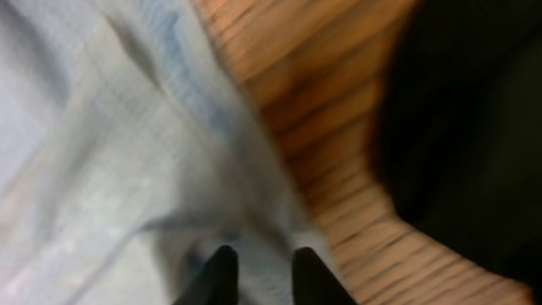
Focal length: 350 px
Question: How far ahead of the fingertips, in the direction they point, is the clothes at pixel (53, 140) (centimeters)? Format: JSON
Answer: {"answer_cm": 2.8}

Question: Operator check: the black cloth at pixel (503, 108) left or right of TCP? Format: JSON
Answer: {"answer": "right"}

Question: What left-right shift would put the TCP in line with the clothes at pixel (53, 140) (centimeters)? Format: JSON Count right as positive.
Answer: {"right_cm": -6.8}

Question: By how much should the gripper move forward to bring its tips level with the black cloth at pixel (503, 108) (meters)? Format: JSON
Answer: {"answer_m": 0.013}

